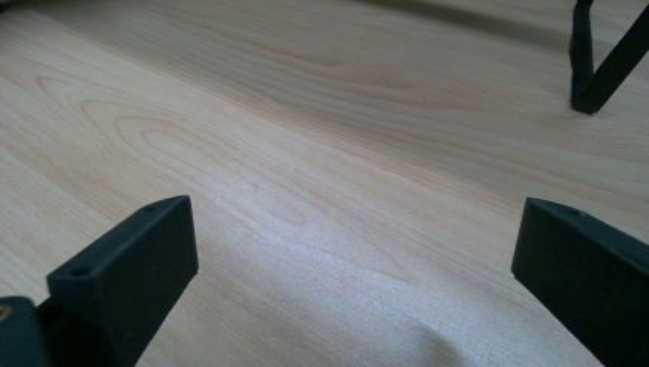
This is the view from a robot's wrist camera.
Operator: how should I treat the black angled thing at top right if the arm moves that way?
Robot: Steer clear, don't bump it.
Operator: Need the closer of pixel x=378, y=343 and the wood grain seen at x=322, y=153 to the camera.
Robot: pixel x=378, y=343
Operator: Estimate the distance that separates pixel x=115, y=69 and pixel x=329, y=60. No need to be exact. Say it as you would aloud.
Robot: thirteen centimetres
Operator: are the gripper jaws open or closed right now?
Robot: The jaws are open, with a wide gap between them.
Operator: What's the distance from my viewpoint to pixel x=628, y=266? No need to be exact. Say it as you would aloud.
Robot: six centimetres
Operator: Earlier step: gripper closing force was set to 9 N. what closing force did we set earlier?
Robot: The closing force was set to 9 N.
Operator: How far is pixel x=378, y=343 located from the wood grain seen at x=322, y=153? No need to be exact. Say it as you would aloud.
Robot: eight centimetres
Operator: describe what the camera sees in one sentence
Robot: A pale wood-grain surface with two dark gripper fingers at the lower left and right, and a thin black angled piece at the top right.
